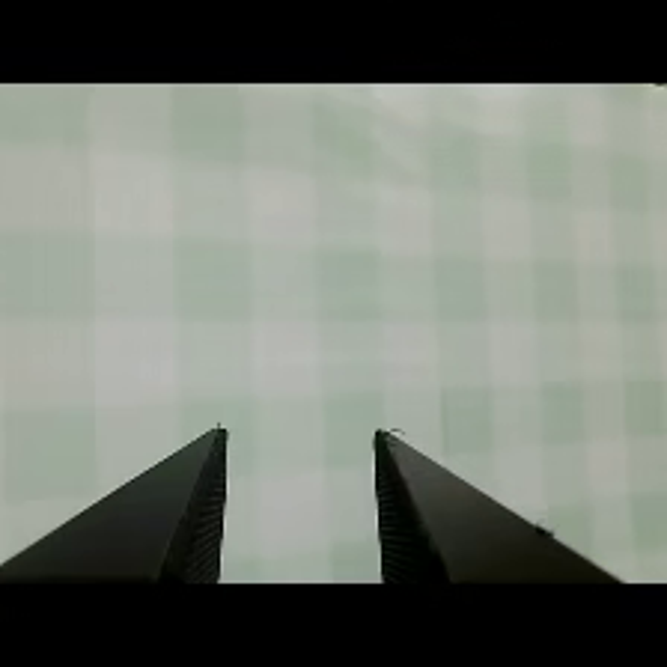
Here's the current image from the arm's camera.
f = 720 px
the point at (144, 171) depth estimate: 33.6 cm
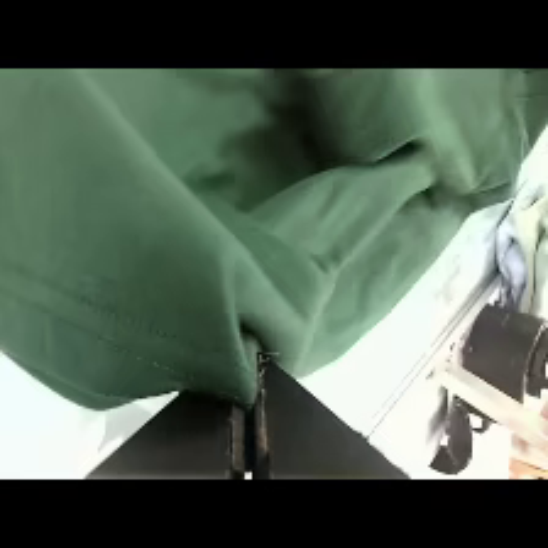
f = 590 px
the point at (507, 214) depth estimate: 72.3 cm
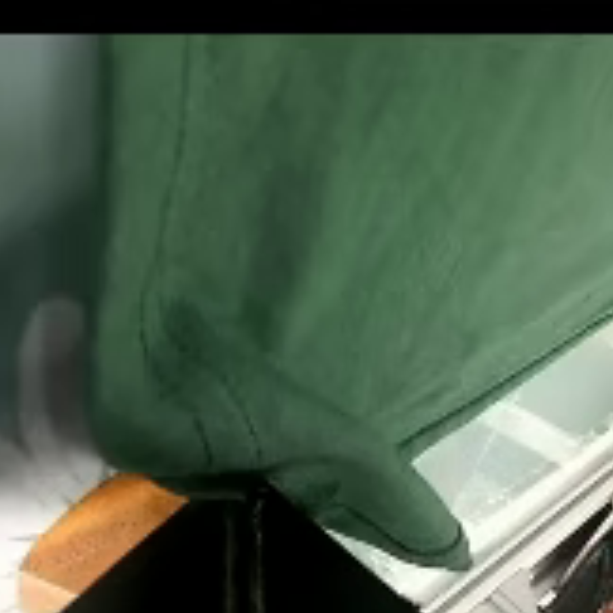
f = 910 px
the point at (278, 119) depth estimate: 11.7 cm
